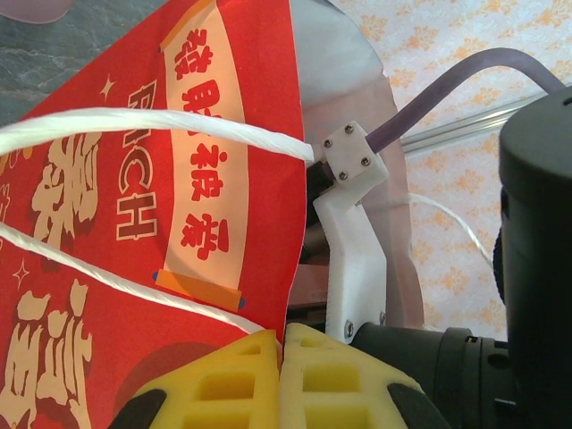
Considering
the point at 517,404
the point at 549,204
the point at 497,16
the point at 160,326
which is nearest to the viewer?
the point at 549,204

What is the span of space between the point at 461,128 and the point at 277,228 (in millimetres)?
825

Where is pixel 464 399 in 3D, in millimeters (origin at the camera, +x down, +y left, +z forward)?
(53, -52, 99)

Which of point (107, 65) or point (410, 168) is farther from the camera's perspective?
point (410, 168)

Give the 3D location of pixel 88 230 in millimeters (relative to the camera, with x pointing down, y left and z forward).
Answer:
(6, 80, 145)

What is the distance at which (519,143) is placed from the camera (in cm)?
6.3

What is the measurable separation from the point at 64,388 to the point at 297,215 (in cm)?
11.9

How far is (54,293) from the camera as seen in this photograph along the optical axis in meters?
0.153

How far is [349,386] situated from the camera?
0.231 feet

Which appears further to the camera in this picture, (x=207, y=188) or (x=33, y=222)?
(x=33, y=222)

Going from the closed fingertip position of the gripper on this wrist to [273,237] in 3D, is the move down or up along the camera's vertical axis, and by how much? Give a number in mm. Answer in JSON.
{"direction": "up", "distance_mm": 28}

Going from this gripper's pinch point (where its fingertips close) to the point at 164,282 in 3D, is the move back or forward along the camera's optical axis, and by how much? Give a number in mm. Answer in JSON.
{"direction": "forward", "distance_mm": 26}

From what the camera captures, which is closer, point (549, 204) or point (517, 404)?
point (549, 204)

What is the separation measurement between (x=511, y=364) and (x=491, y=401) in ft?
0.069

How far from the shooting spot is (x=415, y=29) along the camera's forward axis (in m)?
0.589

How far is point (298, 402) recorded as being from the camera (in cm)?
5.8

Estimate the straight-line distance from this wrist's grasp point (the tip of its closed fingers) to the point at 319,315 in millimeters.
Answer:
35

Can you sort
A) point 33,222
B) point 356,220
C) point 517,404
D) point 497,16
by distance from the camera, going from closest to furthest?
point 517,404
point 356,220
point 33,222
point 497,16

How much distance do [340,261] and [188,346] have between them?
0.058 meters

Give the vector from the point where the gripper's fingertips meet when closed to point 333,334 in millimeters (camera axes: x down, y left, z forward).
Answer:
(5, -16, 24)

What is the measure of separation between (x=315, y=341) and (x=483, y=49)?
28.22 inches

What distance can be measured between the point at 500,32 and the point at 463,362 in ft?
2.200

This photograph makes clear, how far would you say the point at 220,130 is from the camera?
0.345ft

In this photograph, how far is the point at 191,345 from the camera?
10.9cm

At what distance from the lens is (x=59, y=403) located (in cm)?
13.8

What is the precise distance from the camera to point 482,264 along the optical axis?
2.303ft

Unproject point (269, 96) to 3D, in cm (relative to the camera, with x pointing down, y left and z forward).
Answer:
(-3.6, 0.4, 10.6)
